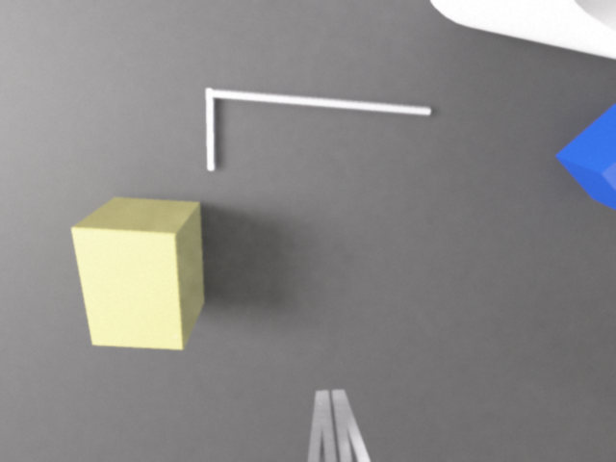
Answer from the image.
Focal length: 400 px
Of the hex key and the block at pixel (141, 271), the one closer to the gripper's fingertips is the block.
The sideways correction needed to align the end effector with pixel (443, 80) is 48mm right.
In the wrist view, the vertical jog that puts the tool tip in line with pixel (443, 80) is 83mm up.
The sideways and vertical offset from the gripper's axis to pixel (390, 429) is 43mm right and 102mm down.
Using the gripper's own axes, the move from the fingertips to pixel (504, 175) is 79mm right, 46mm up and 72mm forward.
